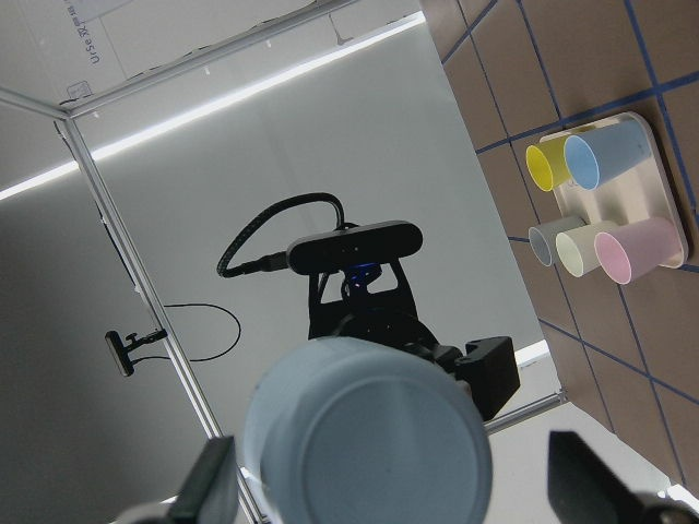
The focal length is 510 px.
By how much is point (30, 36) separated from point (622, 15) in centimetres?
247.9

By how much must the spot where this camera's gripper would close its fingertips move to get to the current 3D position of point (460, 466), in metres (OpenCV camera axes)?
(0.024, 0.009, 0.007)

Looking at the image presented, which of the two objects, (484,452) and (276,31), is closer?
(484,452)

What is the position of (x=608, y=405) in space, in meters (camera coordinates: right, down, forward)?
(0.564, 0.311, 1.108)

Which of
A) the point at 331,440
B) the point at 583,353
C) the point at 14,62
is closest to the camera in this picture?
the point at 331,440

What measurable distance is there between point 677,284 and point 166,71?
114.2 centimetres

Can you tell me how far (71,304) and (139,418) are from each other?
625 mm

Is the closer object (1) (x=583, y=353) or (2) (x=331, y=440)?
(2) (x=331, y=440)

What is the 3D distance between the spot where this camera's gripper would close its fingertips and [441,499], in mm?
27

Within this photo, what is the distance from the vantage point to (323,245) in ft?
0.993

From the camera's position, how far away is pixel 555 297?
1.150 metres

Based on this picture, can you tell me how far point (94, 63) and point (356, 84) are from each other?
116.9 cm

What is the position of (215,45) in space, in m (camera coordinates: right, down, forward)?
(-0.325, -0.524, 1.216)

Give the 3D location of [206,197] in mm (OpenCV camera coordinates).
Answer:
(-667, -308, 2346)

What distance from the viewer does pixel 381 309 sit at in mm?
315

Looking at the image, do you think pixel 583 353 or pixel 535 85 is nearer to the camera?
pixel 535 85

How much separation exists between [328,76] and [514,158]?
1.460 metres

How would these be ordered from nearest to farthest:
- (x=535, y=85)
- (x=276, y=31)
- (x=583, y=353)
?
1. (x=535, y=85)
2. (x=583, y=353)
3. (x=276, y=31)

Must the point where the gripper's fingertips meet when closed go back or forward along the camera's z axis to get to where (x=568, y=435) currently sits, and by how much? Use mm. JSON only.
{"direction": "back", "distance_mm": 22}

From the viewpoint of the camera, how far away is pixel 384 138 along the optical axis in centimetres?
234.6

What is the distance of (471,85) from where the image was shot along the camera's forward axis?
1.120 m

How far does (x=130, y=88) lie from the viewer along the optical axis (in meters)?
1.215

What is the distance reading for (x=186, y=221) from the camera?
235.8cm

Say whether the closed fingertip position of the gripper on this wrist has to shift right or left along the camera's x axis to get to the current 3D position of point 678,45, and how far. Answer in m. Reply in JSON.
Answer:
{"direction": "right", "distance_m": 0.335}

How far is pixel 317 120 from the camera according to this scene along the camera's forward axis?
2.323 metres

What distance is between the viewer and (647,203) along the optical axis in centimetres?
69.5

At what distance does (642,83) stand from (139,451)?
2550 millimetres
